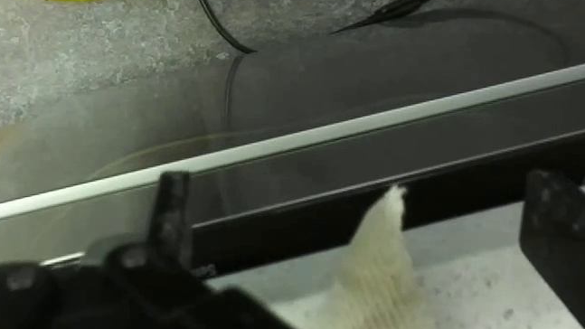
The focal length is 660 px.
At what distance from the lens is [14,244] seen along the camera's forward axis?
0.860 ft

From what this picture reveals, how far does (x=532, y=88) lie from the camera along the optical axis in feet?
1.125

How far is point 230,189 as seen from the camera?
0.272 meters

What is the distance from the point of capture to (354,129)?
33.1cm

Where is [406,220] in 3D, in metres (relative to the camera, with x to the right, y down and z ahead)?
(0.040, 0.019, 0.242)

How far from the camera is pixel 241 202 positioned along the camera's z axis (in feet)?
0.828

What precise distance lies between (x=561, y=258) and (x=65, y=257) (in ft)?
0.531

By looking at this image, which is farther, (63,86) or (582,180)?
(63,86)

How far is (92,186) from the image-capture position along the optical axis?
0.330 meters

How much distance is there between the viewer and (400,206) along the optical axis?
17.2cm

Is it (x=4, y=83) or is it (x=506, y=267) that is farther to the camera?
(x=4, y=83)

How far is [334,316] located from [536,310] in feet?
0.195

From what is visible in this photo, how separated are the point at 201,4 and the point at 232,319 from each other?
1009 mm

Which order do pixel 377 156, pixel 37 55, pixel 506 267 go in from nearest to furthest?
pixel 506 267 → pixel 377 156 → pixel 37 55

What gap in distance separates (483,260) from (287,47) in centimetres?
86.5

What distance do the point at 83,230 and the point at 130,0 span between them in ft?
2.773

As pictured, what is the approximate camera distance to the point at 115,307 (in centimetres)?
11.2

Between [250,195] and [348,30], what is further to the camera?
[348,30]

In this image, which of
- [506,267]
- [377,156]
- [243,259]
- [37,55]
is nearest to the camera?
[506,267]

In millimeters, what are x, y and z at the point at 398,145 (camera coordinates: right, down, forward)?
(44, -8, 287)

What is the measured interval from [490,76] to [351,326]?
0.265 metres

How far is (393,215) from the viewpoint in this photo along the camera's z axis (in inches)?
6.70

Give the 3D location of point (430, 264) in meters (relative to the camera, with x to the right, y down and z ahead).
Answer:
(0.038, 0.027, 0.190)
